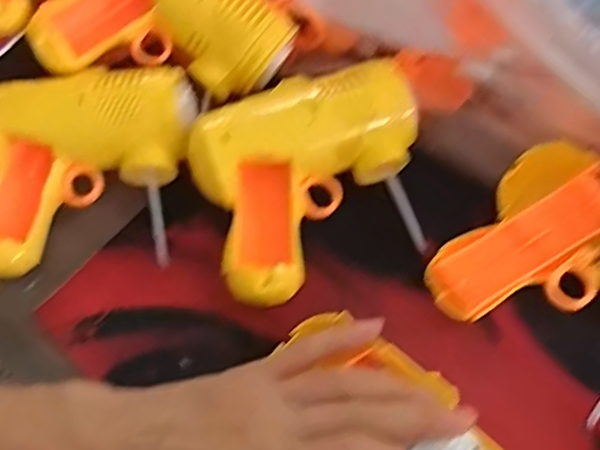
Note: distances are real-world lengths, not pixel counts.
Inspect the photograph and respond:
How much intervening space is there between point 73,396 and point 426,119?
0.863 feet

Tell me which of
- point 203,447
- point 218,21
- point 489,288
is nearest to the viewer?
point 203,447

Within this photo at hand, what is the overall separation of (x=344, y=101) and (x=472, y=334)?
156 millimetres

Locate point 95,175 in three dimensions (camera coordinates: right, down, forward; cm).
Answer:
(-12.5, -3.0, 37.5)

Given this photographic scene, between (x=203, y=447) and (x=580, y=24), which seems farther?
(x=580, y=24)

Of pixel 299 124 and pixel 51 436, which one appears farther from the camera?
pixel 299 124

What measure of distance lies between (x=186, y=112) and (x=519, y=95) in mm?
201

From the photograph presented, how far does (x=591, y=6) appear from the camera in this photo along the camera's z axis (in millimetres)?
335

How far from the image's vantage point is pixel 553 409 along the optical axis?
1.091 ft

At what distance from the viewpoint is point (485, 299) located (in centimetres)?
33.3

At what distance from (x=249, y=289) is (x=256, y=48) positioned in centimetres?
15.0

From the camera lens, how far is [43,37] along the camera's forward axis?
0.373 m

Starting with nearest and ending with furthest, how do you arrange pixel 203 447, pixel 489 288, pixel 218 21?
pixel 203 447 → pixel 489 288 → pixel 218 21

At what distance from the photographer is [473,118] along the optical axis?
392mm

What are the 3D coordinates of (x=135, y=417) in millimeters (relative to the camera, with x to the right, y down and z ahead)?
(-75, 88, 280)

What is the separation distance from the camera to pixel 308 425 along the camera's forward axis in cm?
26.1

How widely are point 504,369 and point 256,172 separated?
0.596ft

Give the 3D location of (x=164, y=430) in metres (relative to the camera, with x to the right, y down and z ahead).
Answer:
(-0.060, 0.092, 0.273)

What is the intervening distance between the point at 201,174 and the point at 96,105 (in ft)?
0.251

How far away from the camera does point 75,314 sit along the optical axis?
1.183 feet

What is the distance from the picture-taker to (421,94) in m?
0.392

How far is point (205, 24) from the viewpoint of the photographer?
375 millimetres

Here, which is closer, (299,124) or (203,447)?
(203,447)
